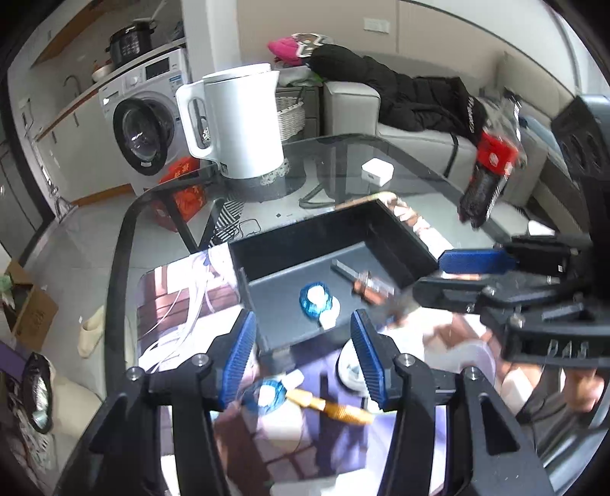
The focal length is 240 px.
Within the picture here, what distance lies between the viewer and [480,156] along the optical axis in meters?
0.250

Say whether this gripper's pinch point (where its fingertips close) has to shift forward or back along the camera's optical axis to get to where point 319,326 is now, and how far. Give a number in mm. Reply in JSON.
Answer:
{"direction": "forward", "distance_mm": 101}

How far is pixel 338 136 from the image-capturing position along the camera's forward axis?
1.914 ft

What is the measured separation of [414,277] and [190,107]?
18.48 inches

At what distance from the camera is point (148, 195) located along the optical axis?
0.453 meters

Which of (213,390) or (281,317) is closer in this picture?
(213,390)

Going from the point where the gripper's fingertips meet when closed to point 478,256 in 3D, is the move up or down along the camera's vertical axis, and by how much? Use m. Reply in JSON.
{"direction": "up", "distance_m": 0.033}

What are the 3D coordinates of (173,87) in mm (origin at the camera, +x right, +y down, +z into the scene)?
(-630, -805, 789)

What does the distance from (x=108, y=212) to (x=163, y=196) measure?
1.354 m

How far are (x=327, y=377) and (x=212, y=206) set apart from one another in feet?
1.115

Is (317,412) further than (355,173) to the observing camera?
No

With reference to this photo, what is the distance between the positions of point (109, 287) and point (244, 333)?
1.125ft

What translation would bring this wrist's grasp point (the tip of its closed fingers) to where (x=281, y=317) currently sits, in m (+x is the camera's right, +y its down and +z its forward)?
(-0.023, 0.033, 0.111)

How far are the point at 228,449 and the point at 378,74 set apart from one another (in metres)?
1.299

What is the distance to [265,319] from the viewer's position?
0.240 m

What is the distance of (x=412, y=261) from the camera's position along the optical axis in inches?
8.88

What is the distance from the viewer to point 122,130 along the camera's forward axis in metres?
0.872

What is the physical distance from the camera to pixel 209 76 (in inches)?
12.15

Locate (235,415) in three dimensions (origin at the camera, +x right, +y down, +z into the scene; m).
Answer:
(-0.063, 0.151, 0.174)

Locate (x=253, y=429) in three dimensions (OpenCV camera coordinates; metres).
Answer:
(-0.046, 0.159, 0.166)

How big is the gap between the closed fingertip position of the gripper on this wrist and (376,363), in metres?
0.061

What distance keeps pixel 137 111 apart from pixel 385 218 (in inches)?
51.36

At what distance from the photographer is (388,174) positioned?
0.413m

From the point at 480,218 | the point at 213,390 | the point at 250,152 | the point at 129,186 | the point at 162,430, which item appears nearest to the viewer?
the point at 213,390

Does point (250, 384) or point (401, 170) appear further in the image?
point (401, 170)

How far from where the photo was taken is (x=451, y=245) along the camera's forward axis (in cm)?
30.1

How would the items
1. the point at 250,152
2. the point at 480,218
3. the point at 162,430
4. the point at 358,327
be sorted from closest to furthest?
1. the point at 358,327
2. the point at 162,430
3. the point at 480,218
4. the point at 250,152
